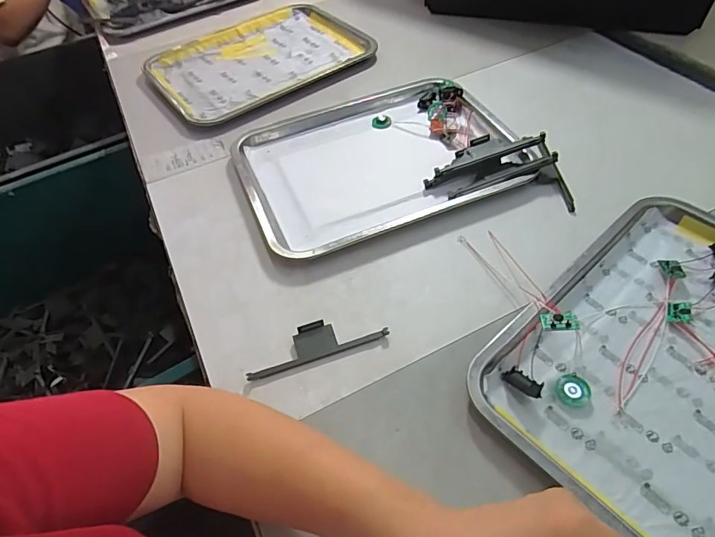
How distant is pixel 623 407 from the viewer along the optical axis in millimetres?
387

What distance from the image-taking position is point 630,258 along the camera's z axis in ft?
1.61

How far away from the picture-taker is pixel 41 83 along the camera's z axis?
3.528 feet

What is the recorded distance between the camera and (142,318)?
0.81 m

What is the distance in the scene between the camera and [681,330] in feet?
1.41

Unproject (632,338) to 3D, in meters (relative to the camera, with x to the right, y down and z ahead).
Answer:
(0.259, 0.066, 0.428)

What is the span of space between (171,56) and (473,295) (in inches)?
27.27

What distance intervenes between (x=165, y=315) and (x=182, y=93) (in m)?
0.38

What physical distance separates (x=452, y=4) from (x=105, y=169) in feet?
2.38

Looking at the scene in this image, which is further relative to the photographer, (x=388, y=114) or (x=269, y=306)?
(x=388, y=114)

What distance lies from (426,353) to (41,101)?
1153 mm

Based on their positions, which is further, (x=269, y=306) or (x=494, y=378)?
(x=269, y=306)

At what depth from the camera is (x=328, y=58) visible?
2.586 feet

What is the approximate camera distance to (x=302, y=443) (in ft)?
0.97

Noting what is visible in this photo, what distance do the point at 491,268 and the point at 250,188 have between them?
306 mm

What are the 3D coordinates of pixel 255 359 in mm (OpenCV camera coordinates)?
(-99, 88, 441)

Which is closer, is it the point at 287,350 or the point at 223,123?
the point at 287,350

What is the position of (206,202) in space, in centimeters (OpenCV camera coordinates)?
(-19.8, -8.6, 59.7)

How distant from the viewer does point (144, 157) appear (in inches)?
25.53

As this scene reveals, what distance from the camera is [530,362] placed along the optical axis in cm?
41.7

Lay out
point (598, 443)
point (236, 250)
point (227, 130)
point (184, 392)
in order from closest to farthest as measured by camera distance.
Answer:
point (184, 392), point (598, 443), point (236, 250), point (227, 130)

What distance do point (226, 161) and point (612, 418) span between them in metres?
0.55

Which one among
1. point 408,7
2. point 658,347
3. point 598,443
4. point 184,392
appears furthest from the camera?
point 408,7
